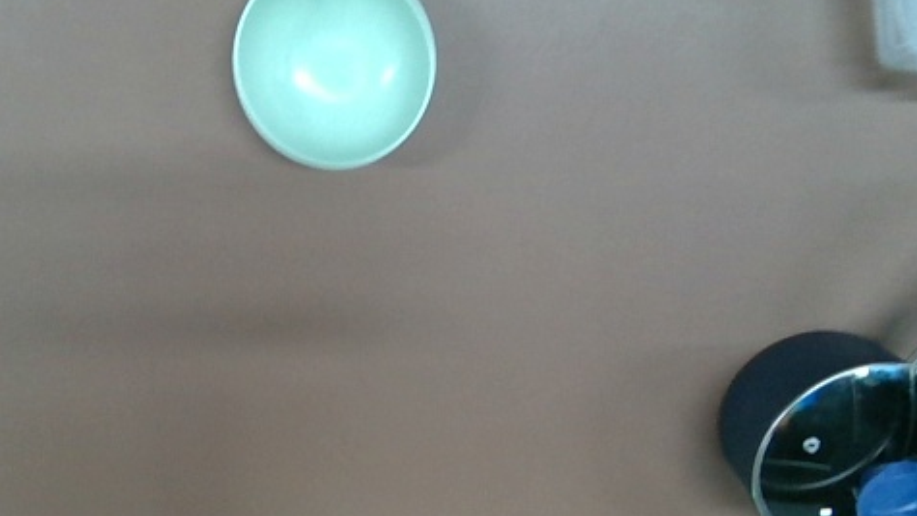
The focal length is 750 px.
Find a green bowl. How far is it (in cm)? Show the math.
Pixel: (333, 49)
Endpoints: (234, 60), (435, 60)
Apparent size = 435 - 234 = 201 px
Actual size ≈ 14.1 cm
Depth = focal length · actual size / apparent size = 750 · 14.1 / 201 = 52.6 cm
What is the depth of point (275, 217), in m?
0.594
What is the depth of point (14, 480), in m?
0.689
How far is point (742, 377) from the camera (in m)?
0.627
